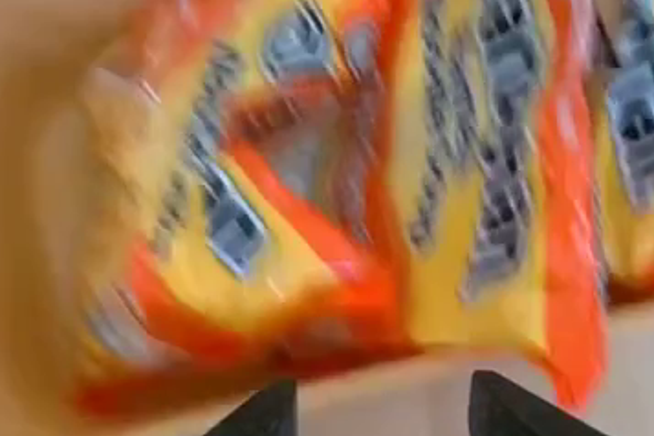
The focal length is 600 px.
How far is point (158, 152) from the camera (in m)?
0.155
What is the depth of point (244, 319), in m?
0.148
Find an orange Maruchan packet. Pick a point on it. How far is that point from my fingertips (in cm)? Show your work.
Where the fingertips would meet: at (379, 410), depth ≈ 10.9 cm
Orange Maruchan packet: at (482, 187), depth ≈ 12.7 cm
Ahead = object depth − fingertip depth = 12.7 − 10.9 = 1.8 cm
Right of the fingertips ≈ 2.4 cm
Down from the fingertips ≈ -4.4 cm
Total distance = √(ahead² + right² + down²) = √(1.8² + 2.4² + (-4.4)²) = 5.3 cm
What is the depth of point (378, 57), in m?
0.153
